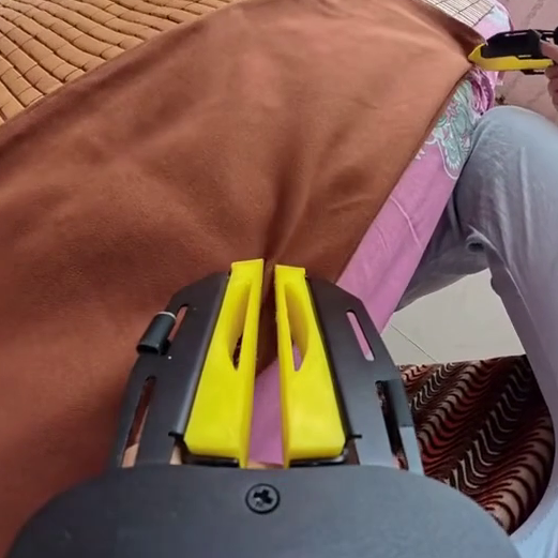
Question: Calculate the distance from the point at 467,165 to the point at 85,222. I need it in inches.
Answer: Close to 15in.

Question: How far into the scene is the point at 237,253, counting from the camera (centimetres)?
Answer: Close to 18cm.

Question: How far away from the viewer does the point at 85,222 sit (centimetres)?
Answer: I'd say 16cm.

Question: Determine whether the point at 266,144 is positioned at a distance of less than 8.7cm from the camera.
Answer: no

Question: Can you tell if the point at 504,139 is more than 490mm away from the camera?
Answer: no

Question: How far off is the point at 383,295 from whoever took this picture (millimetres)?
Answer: It's about 222mm away.

